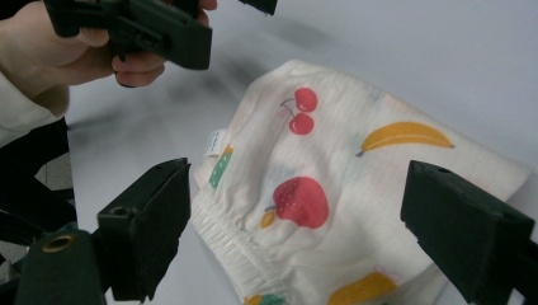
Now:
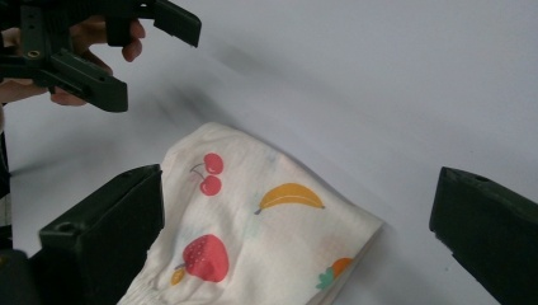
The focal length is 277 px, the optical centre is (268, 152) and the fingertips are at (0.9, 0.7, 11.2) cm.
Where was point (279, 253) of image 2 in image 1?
[392, 198]
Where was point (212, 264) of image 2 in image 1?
[306, 210]
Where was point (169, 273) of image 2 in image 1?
[258, 215]
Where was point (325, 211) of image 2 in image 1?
[455, 151]
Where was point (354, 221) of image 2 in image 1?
[499, 162]
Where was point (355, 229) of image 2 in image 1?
[502, 170]
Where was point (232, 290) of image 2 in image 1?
[335, 237]
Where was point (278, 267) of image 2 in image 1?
[392, 214]
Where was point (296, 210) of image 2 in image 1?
[412, 151]
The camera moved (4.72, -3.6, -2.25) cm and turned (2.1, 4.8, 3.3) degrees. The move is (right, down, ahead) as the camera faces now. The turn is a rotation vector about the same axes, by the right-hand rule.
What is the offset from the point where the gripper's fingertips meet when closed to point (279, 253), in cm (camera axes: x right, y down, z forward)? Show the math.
Same point in image 1: (392, 198)
Lens distortion: small
Corrected for the turn = (392, 198) rotated by (-2.1, -4.8, -3.3) degrees = (368, 200)
Shift in x = 368 − 279 = 89 px
Pixels from centre = 368 − 268 = 100 px
Depth = (focal length × move right − pixels from centre × move ahead) ÷ shift = (277 × 4.72 − 100 × (-2.25)) ÷ 89 = (1307.44 − (-225)) ÷ 89 = 1532.44 ÷ 89 = 17.2 cm
Right of the camera = (x − centre x) × depth ÷ focal length = (279 − 268) × 17.2 ÷ 277 = 0.7 cm
Down from the camera = (y − centre y) × depth ÷ focal length = (253 − 152) × 17.2 ÷ 277 = 6.3 cm
From the fingertips = (right, down, depth) − fingertips = (0.7, 6.3, 17.2) − (0.9, 0.7, 11.2) = (-0.2, 5.6, 6.0) cm
Between the fingers? no
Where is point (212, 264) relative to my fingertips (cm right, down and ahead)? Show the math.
Same point in image 1: (306, 210)
Lens distortion: small
Corrected for the turn = (306, 210) rotated by (-2.1, -4.8, -3.3) degrees = (286, 219)
Shift in x = 286 − 212 = 74 px
Pixels from centre = 286 − 268 = 18 px
Depth = (focal length × move right − pixels from centre × move ahead) ÷ shift = (277 × 4.72 − 18 × (-2.25)) ÷ 74 = (1307.44 − (-40.5)) ÷ 74 = 1347.94 ÷ 74 = 18.2 cm
Right of the camera = (x − centre x) × depth ÷ focal length = (212 − 268) × 18.2 ÷ 277 = -3.7 cm
Down from the camera = (y − centre y) × depth ÷ focal length = (264 − 152) × 18.2 ÷ 277 = 7.4 cm
From the fingertips = (right, down, depth) − fingertips = (-3.7, 7.4, 18.2) − (0.9, 0.7, 11.2) = (-4.6, 6.7, 7.0) cm
Between the fingers? no
